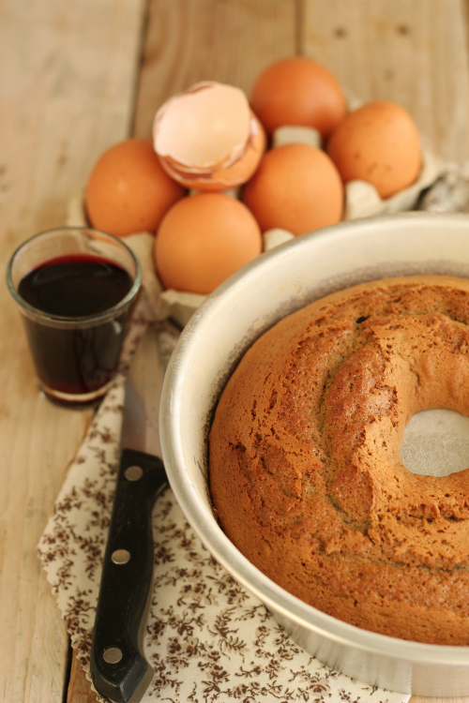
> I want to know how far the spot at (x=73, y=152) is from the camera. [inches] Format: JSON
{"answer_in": 20.1}
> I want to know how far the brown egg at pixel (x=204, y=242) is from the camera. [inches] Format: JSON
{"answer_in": 16.1}
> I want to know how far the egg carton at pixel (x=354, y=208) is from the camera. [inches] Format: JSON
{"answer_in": 17.4}
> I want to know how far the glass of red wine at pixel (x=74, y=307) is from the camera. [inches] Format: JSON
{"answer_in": 15.9}
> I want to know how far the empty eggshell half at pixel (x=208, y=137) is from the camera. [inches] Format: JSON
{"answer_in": 17.1}
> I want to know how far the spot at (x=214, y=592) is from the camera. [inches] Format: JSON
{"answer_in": 14.4}
